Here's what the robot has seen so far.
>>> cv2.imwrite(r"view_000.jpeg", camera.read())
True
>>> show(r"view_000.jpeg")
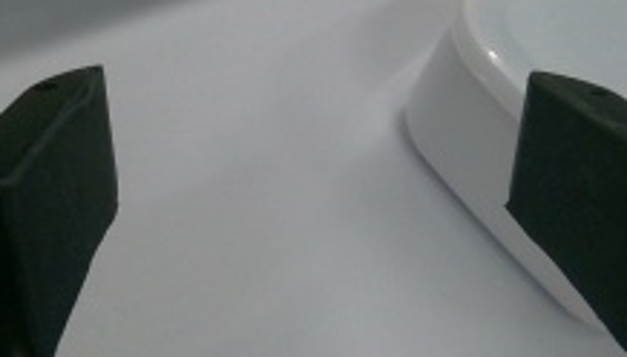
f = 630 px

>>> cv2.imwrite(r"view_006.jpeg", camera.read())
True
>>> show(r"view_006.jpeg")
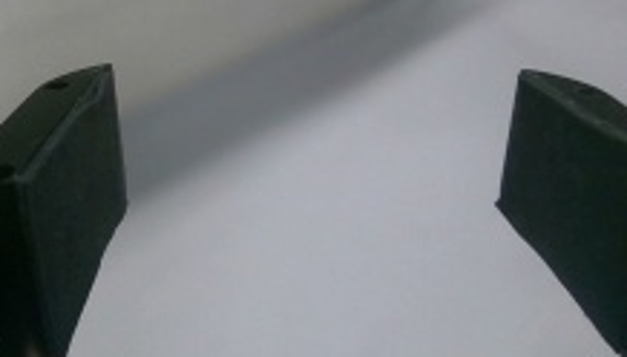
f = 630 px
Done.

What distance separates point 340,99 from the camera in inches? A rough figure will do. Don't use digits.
Fourteen inches.
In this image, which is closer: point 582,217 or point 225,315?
Point 582,217.
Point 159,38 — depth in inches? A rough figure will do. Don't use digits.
Thirteen inches.
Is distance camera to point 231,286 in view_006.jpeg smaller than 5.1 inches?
No.
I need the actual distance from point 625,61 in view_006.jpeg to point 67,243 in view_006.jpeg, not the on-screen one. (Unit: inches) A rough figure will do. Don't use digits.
Eighteen inches.
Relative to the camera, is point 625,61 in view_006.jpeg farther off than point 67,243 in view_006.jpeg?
Yes.
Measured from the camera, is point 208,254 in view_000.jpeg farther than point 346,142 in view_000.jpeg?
No.
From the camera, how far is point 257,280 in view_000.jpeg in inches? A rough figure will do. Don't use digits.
Eight inches.
